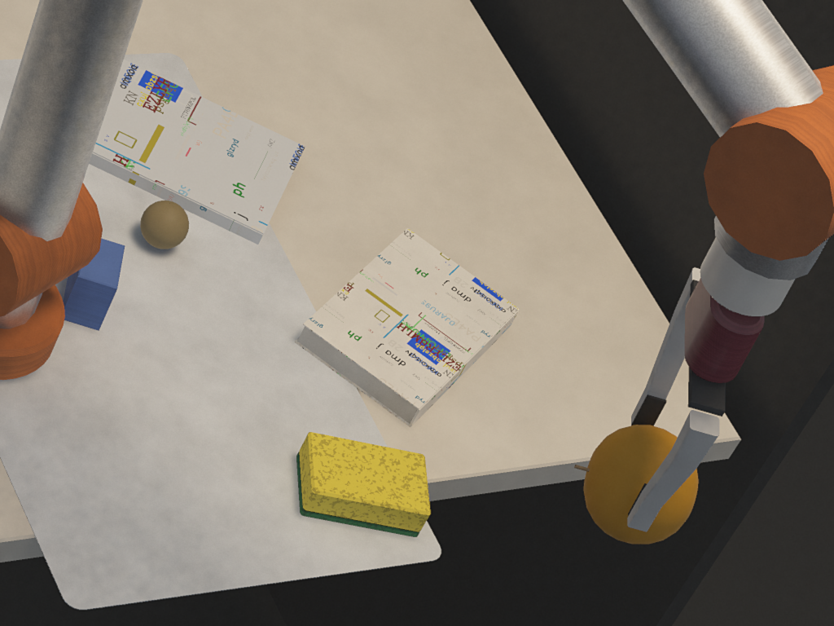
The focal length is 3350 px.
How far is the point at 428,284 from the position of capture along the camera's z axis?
2.803 metres

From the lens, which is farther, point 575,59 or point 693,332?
point 575,59

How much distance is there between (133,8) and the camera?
2.377 metres

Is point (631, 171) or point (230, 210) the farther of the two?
point (631, 171)

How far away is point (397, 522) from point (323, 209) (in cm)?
35.5

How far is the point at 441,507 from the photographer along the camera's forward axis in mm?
3313

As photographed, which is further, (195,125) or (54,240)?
(195,125)

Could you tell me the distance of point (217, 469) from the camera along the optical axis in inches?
102.38

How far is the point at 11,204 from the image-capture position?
248.4cm

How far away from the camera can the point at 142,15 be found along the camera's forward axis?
9.655ft

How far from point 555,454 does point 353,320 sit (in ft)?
0.652

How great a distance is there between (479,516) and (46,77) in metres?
0.983

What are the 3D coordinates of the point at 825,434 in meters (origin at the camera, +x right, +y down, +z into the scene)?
(0.502, 0.149, 4.124)

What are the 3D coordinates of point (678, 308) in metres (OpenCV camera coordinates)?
(0.176, -0.003, 2.261)

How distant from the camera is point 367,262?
9.281 ft

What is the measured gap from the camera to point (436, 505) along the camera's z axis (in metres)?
3.319

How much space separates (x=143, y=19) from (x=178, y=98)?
11.3 centimetres
